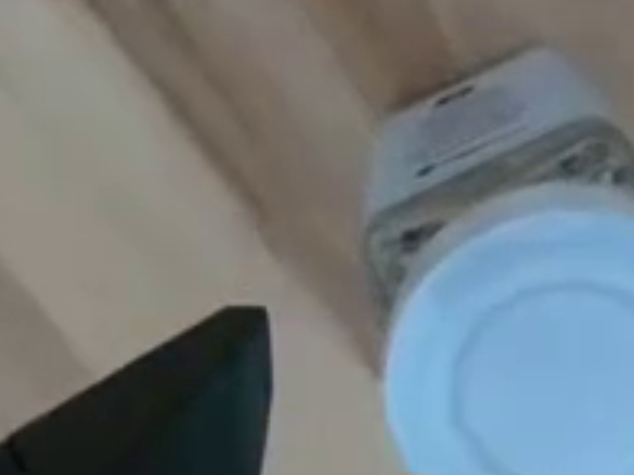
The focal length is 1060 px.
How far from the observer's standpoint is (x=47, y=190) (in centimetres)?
24.2

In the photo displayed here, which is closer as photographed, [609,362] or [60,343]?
[609,362]

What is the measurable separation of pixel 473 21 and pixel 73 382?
0.408 feet

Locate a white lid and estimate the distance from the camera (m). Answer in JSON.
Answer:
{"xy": [557, 362], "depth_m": 0.127}

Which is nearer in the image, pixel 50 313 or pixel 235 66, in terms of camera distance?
pixel 235 66

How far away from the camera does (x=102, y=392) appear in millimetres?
83

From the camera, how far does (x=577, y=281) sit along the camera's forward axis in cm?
12.3

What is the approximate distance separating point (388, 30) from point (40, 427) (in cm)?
16.1

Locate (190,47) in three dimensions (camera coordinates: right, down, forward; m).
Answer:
(-0.026, -0.041, 0.228)

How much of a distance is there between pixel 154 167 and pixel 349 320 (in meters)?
0.06

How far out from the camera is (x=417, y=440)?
13.2 cm

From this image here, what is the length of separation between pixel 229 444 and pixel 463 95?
128mm

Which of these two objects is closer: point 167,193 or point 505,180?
point 505,180

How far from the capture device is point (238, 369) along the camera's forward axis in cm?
9.2

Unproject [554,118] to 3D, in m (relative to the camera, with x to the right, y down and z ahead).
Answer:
(0.036, -0.018, 0.156)

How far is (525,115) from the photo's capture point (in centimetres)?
16.6

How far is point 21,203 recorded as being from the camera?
0.798 ft

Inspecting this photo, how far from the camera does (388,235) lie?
0.15 metres
